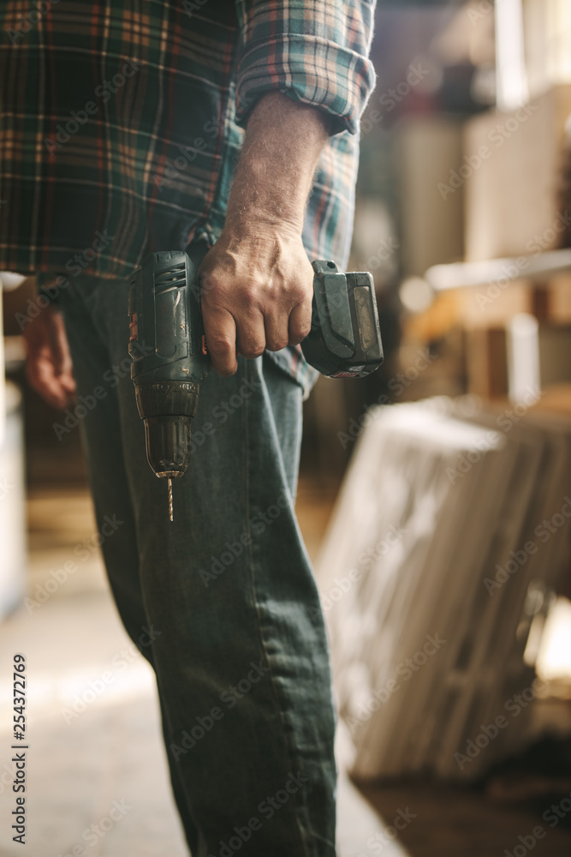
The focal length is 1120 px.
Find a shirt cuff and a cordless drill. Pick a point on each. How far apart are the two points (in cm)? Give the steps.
Shirt cuff: at (306, 76), depth: about 94.7 cm
Cordless drill: at (187, 345), depth: about 93.9 cm
Offset in the image plane: about 25.0 cm
Depth offset = 94.7 - 93.9 = 0.8 cm
Distance = sqrt(offset in the image plane^2 + depth offset^2) = sqrt(25.0^2 + 0.8^2) = 25.0 cm
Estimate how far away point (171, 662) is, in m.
1.028
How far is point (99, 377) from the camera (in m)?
1.153
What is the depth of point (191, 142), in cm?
105.1
